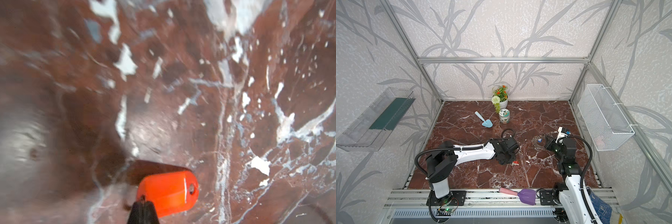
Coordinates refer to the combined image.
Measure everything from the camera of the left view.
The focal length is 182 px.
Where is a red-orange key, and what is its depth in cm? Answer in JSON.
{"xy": [168, 194], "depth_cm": 11.1}
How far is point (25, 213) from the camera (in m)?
0.10
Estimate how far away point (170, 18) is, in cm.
8.9
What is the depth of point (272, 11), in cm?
10.5
